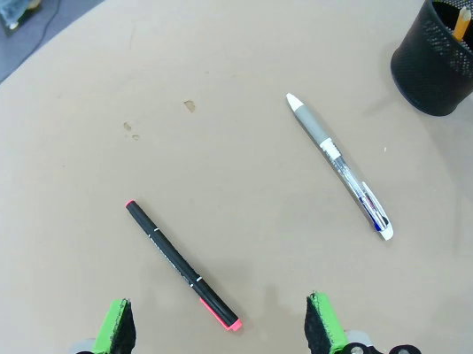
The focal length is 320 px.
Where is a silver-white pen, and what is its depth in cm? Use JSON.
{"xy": [340, 168], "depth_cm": 23.4}
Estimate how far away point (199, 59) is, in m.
0.27
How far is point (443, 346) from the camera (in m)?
0.21
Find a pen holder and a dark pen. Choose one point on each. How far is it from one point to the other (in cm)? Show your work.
Pen holder: at (440, 61), depth ~ 17.0 cm
Dark pen: at (180, 265), depth ~ 24.2 cm
Gap in the image plane ~ 24.3 cm
Depth gap = 24.2 - 17.0 = 7.2 cm
Distance = sqrt(gap in the image plane**2 + depth gap**2) = sqrt(24.3**2 + 7.2**2) = 25.3 cm
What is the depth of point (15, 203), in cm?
28.3
